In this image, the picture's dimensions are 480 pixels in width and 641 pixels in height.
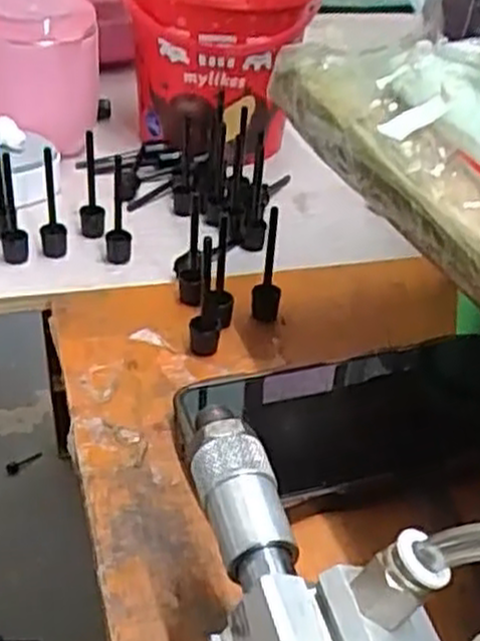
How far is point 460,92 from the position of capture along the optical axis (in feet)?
0.95

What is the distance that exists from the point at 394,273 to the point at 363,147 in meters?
0.18

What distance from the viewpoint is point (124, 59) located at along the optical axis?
687mm

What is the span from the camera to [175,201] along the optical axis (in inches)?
20.18

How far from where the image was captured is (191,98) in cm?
53.8

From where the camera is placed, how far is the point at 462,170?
10.40 inches

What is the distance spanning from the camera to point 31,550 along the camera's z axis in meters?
1.14

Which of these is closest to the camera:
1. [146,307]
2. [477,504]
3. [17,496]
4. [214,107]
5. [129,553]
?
[129,553]

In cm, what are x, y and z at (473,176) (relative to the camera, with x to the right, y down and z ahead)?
(7.5, -4.6, 25.8)

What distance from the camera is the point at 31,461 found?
1.26 m

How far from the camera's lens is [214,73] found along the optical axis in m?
0.53

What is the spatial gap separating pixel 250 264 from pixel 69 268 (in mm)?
104

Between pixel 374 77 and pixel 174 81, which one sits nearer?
pixel 374 77

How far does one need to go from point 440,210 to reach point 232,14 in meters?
0.30

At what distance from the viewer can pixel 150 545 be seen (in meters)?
0.30

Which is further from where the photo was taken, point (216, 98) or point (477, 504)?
point (216, 98)

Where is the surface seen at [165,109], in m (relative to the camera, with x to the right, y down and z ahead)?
(-0.051, -0.145, 0.554)

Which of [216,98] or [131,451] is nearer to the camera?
[131,451]

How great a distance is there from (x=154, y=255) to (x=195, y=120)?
0.12 m

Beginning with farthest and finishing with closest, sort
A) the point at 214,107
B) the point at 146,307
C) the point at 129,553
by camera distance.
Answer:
the point at 214,107 > the point at 146,307 > the point at 129,553

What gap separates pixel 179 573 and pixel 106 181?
12.68 inches

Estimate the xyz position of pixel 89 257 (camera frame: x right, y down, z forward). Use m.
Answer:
(-0.087, -0.036, 0.464)

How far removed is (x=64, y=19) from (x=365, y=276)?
9.88 inches
